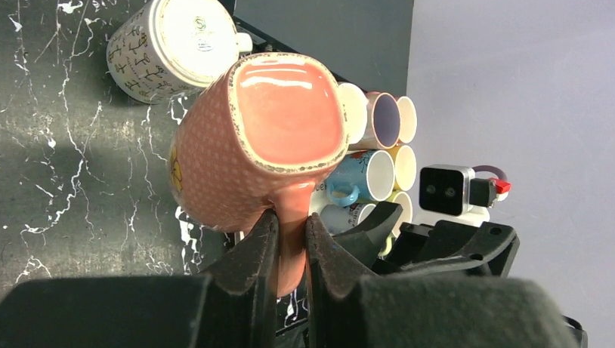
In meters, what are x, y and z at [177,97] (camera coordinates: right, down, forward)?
(-0.155, -0.091, 0.384)

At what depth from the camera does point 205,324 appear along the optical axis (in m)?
0.031

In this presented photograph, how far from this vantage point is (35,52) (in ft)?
0.934

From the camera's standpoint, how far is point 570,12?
0.609m

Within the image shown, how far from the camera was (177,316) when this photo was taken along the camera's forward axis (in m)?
0.031

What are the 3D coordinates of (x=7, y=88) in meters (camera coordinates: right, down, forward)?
(-0.260, -0.074, 0.271)

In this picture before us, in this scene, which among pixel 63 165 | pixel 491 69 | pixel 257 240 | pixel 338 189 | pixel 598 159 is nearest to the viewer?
pixel 257 240

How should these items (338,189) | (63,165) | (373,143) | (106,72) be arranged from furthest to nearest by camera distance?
(338,189)
(373,143)
(106,72)
(63,165)

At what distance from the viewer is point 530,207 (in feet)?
2.142

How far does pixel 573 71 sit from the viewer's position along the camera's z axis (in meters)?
0.607

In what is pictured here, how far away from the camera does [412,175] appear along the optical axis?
2.006ft

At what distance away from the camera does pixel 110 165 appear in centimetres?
33.2

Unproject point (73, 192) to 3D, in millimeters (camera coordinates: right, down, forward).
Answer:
(-228, 18, 308)

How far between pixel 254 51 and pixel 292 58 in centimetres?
38.4

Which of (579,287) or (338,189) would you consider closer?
(338,189)

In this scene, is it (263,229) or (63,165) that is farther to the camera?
(63,165)

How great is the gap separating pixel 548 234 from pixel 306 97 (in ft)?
2.326

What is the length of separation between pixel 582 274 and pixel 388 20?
597 mm

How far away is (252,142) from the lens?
0.365ft

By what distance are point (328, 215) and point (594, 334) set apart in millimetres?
524

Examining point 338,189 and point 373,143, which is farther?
point 338,189

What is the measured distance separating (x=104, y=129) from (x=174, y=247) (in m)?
0.155

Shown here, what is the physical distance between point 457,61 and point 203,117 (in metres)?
0.759
